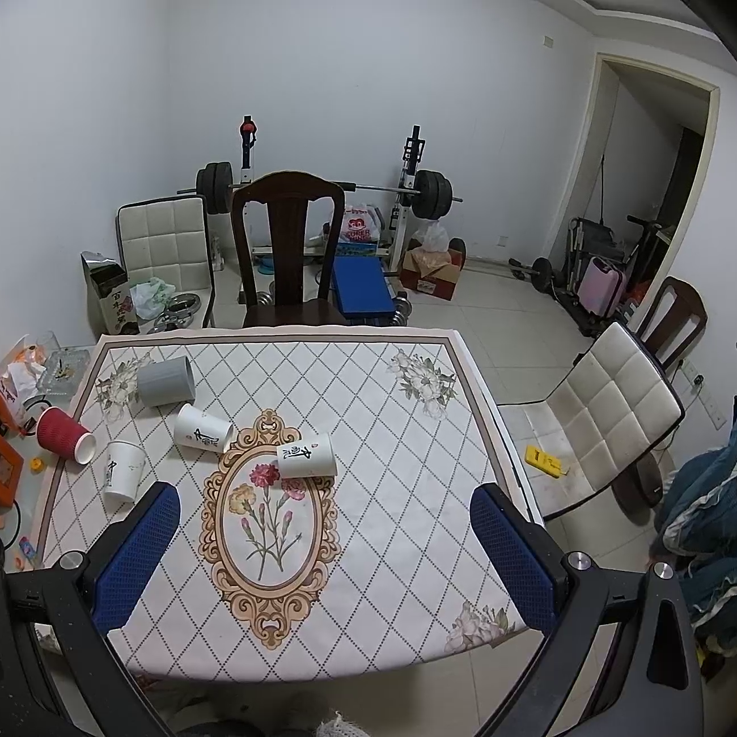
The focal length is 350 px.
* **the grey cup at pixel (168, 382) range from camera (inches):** 23.0
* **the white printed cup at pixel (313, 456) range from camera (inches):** 20.3
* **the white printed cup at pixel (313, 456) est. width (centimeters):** 5.7
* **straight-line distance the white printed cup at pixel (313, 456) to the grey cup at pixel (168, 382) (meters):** 0.295
